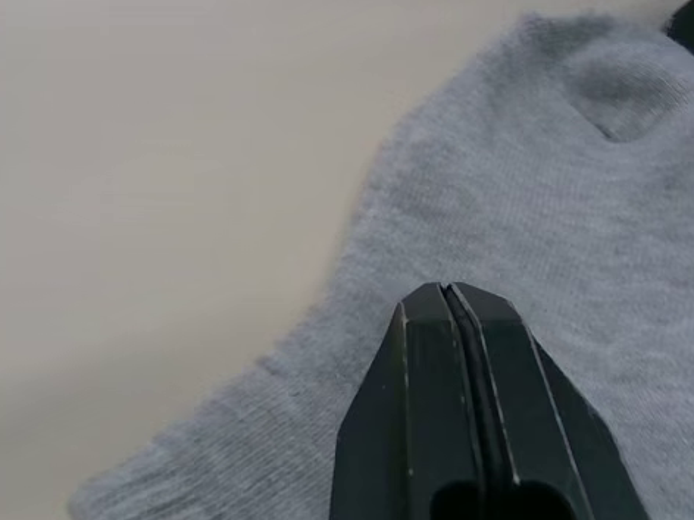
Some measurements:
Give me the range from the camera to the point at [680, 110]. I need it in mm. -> Around 135 millimeters
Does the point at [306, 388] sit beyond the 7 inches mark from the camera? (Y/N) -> N
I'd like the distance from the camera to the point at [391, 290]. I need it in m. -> Around 0.101 meters
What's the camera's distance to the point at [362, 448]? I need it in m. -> Around 0.062 meters
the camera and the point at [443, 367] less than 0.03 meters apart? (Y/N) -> N
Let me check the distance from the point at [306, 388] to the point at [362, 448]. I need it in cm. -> Around 2.4 centimeters
